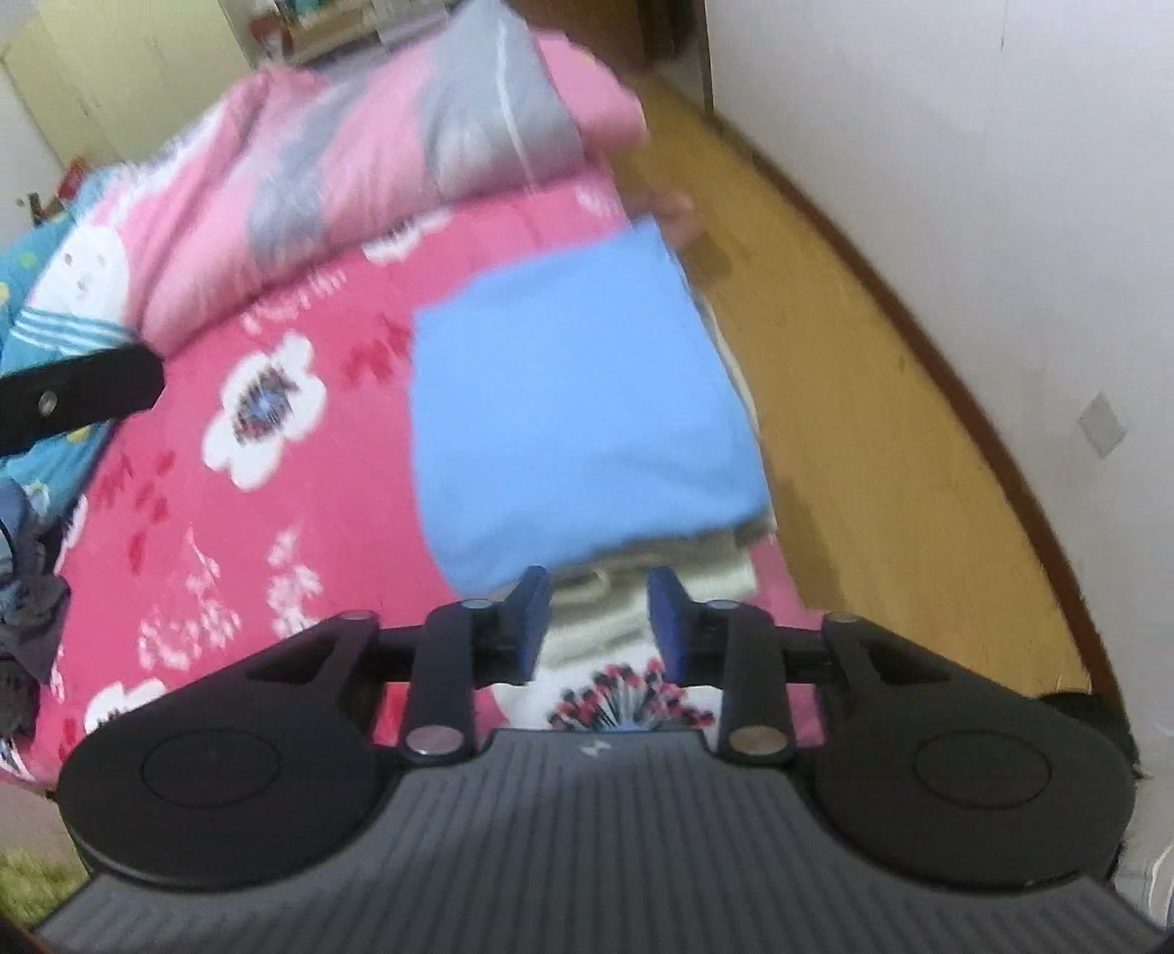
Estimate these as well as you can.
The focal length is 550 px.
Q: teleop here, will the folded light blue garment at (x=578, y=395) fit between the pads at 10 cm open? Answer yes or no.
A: no
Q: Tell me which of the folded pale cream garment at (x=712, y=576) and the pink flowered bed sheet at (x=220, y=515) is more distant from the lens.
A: the pink flowered bed sheet
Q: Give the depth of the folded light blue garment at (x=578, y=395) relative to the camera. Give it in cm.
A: 36.5 cm
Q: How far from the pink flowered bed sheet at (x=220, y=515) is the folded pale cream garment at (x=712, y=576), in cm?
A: 58.0 cm
